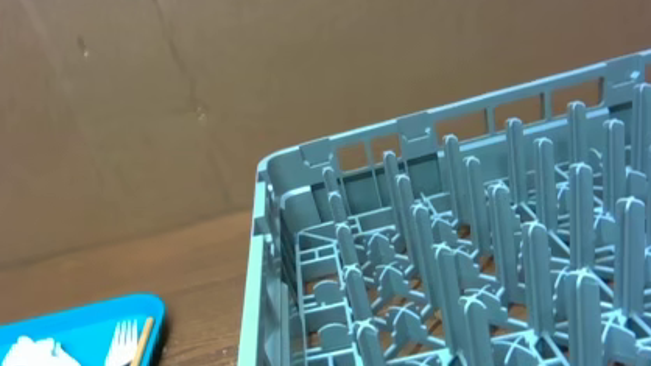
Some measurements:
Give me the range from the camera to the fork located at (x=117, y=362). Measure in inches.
15.6
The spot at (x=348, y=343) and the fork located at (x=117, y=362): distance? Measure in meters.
0.198
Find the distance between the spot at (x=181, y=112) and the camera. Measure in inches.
23.2
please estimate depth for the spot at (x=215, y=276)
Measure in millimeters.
505
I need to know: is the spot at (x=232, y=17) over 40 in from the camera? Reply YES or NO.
NO
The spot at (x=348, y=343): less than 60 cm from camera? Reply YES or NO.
YES
